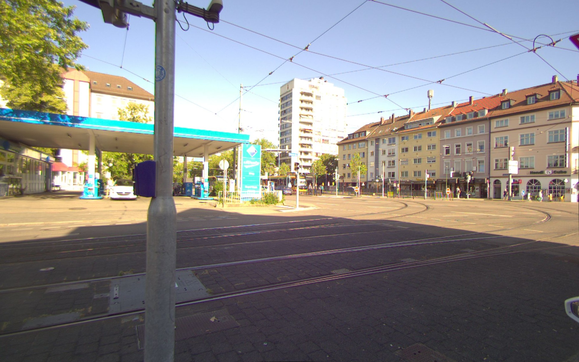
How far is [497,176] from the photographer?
53525 millimetres

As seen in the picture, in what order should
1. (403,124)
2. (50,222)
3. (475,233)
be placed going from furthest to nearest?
1. (403,124)
2. (50,222)
3. (475,233)

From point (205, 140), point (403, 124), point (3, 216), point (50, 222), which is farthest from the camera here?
point (403, 124)

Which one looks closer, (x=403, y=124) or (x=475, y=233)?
(x=475, y=233)

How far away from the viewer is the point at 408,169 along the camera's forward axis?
6985cm

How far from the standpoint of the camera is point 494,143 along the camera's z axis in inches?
2132

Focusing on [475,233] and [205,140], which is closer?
[475,233]

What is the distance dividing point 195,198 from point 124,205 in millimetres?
7237

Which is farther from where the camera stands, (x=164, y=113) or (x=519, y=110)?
(x=519, y=110)

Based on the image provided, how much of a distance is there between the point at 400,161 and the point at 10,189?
227 ft

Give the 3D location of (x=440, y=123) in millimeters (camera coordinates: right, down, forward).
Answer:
(31315, -12049, 62654)

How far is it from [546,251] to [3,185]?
27.2m

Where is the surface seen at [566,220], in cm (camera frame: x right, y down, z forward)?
(1141, 148, 1233)

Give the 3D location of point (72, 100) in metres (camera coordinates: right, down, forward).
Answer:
(-35.40, -12.91, 48.03)

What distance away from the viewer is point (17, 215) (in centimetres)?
1194

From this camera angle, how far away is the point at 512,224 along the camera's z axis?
35.3 feet

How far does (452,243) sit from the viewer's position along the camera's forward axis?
7048mm

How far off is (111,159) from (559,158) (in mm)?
71062

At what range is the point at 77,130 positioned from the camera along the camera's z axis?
2077 centimetres

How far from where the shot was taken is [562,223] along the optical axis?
36.9 ft

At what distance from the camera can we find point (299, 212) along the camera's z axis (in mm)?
14958

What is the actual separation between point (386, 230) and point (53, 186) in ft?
143

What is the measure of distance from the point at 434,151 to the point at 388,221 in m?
60.2
